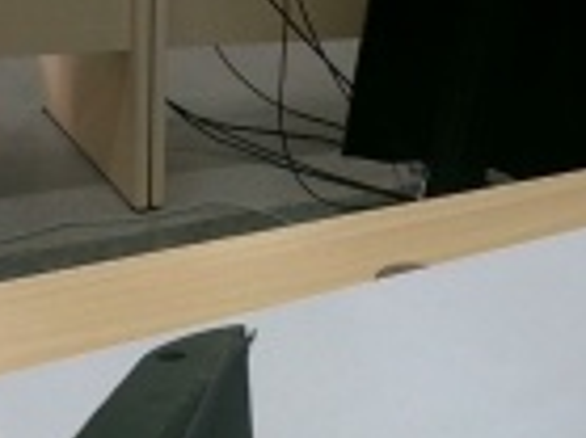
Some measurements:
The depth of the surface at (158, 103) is 182.3cm.
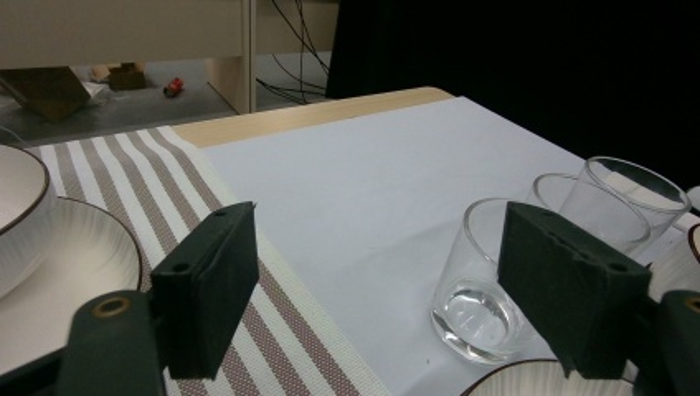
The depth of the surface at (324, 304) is 24.5cm.
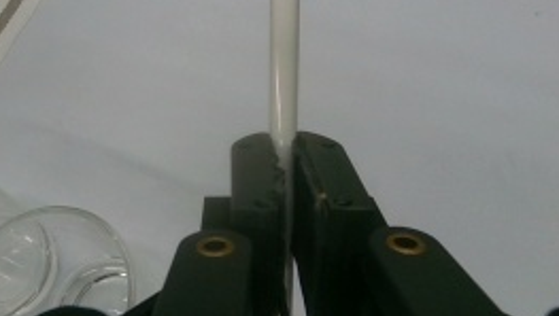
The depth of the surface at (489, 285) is 24.9cm.
